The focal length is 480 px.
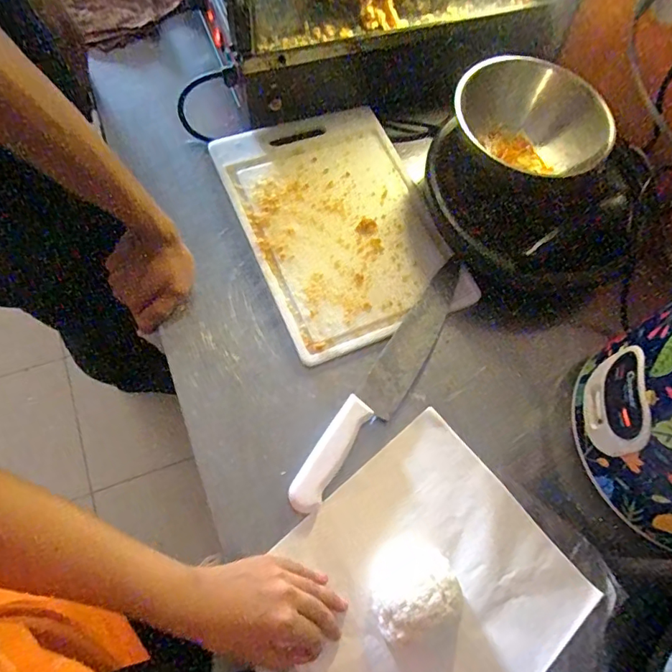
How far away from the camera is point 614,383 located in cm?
47.2

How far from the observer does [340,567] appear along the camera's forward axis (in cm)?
47.7

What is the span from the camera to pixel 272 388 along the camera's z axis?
54.8cm

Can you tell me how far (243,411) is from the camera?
533mm

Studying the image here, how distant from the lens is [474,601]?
18.56 inches

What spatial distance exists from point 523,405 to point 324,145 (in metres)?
0.429

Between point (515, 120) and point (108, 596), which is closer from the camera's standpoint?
point (108, 596)

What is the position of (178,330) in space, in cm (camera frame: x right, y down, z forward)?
(-18.1, -0.6, 55.5)

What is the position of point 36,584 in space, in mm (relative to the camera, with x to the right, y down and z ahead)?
(-213, 177, 345)

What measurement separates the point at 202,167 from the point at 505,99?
40.4 cm

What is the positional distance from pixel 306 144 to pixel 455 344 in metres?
0.340

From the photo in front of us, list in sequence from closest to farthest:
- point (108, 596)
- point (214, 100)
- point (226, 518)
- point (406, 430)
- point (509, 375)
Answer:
point (108, 596), point (226, 518), point (406, 430), point (509, 375), point (214, 100)

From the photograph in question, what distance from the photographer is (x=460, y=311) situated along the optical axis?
59.9cm

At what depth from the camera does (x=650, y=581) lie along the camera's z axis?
463 millimetres

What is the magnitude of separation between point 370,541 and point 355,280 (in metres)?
0.297

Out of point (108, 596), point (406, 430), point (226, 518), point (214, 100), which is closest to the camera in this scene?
point (108, 596)

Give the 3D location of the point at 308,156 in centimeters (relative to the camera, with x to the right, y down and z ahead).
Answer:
(-3.7, -24.3, 65.6)

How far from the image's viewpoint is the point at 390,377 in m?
0.551

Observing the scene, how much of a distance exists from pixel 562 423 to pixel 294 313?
1.111ft

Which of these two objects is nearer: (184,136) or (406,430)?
(406,430)

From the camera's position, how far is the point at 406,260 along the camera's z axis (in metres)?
0.615

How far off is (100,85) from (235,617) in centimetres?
70.8

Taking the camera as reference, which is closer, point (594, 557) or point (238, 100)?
point (594, 557)
